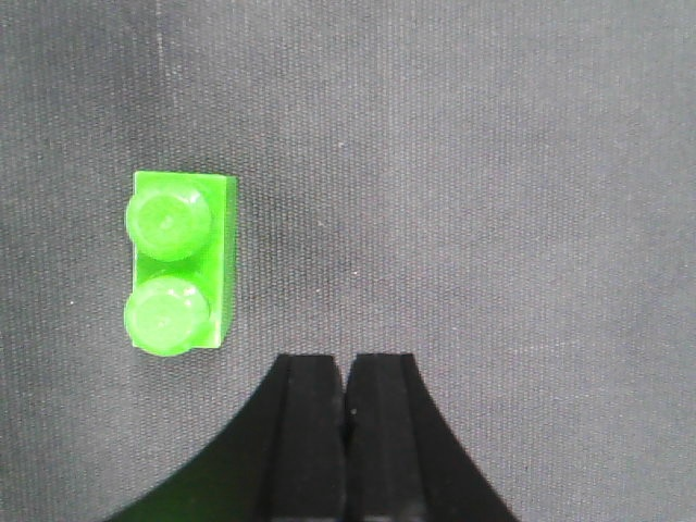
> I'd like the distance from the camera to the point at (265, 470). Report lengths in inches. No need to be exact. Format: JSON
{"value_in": 3}
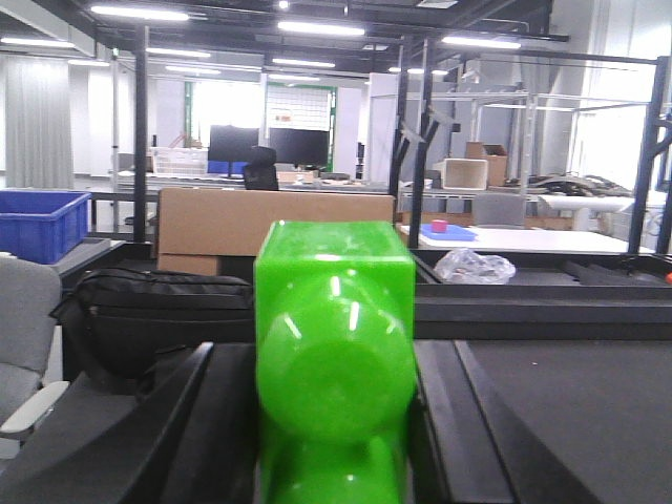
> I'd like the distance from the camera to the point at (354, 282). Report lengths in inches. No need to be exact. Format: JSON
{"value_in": 4}
